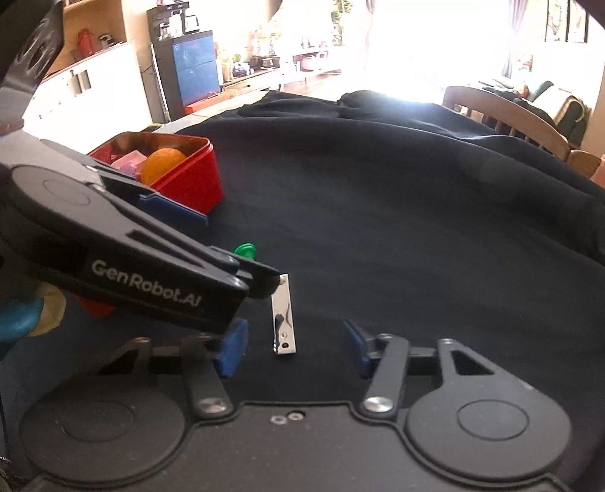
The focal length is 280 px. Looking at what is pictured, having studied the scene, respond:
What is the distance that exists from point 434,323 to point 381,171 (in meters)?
0.171

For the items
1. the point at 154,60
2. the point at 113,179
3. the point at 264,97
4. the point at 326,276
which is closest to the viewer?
the point at 113,179

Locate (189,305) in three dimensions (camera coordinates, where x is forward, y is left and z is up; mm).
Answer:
(74, 30, -13)

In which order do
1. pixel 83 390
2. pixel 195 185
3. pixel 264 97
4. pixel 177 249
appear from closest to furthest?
pixel 83 390 < pixel 177 249 < pixel 195 185 < pixel 264 97

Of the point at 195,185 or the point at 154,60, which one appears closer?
the point at 195,185

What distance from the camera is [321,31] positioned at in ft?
9.975

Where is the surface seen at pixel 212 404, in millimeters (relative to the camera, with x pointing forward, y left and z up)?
(55, 19, -33)

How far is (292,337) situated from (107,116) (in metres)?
2.091

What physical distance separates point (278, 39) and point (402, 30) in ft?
6.756

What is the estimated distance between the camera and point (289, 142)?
1.023 feet

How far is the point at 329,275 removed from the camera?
0.208 m

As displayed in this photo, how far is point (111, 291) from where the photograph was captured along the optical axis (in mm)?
59

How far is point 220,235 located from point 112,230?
185mm

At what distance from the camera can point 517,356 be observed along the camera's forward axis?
0.148 meters

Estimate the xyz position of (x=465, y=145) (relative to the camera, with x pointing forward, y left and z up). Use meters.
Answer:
(0.243, -0.180, 0.119)

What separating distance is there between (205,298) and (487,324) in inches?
7.65

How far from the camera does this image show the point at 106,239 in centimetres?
5.5

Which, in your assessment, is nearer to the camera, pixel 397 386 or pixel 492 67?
pixel 397 386

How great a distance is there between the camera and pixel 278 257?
8.75 inches

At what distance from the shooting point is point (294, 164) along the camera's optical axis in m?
0.305

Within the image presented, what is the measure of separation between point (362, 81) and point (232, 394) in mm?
4301

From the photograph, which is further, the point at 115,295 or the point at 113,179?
the point at 113,179

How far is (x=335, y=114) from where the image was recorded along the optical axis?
0.413m
